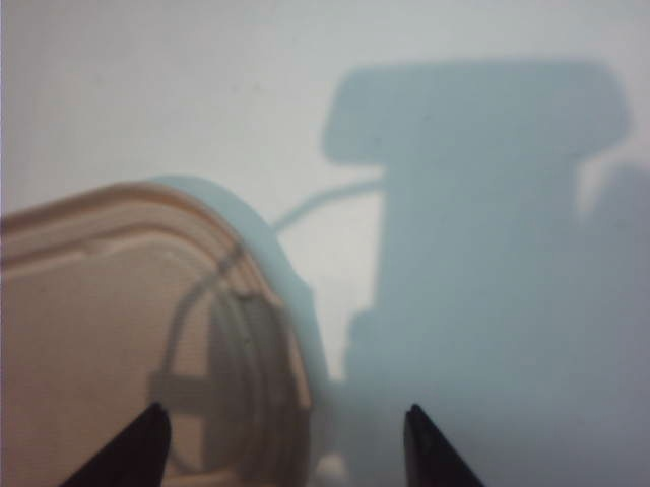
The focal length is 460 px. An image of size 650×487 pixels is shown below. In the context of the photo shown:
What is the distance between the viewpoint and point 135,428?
0.282 feet

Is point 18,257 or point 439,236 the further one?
point 18,257

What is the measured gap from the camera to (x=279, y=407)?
0.15 meters

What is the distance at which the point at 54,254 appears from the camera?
17.4 centimetres

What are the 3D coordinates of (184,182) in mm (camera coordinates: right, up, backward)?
(-52, 21, -163)

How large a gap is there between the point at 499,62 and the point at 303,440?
0.431ft

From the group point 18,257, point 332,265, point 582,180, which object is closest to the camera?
point 582,180

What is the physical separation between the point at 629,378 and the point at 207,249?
0.442 feet

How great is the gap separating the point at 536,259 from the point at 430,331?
3.8cm

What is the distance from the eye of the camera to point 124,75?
0.17 m

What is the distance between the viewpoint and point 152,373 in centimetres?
16.8

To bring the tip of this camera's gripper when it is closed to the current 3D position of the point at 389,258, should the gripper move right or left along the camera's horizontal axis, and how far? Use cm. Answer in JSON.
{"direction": "right", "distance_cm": 2.8}

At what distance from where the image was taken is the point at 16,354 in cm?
18.5

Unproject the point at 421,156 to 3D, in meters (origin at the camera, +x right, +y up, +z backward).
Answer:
(0.028, 0.026, -0.142)

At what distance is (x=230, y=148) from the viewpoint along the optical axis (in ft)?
0.52

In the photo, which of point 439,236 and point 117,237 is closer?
point 439,236

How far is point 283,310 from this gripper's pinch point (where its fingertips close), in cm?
6.2

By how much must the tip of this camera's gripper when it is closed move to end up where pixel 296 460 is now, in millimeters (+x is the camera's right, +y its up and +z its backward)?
(-2, -34, -56)

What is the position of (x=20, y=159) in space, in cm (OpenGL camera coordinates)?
(-12.1, 3.2, -18.1)

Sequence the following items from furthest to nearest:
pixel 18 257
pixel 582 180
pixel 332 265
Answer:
1. pixel 18 257
2. pixel 332 265
3. pixel 582 180

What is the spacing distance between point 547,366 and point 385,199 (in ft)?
0.23

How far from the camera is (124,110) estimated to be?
6.60 inches

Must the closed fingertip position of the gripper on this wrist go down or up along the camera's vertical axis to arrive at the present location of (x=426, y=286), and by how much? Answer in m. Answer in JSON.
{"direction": "up", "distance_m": 0.023}

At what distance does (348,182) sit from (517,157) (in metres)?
0.05

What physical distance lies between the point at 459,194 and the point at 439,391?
6.2cm

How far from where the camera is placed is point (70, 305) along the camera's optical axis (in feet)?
0.58

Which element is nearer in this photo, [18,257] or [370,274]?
[370,274]
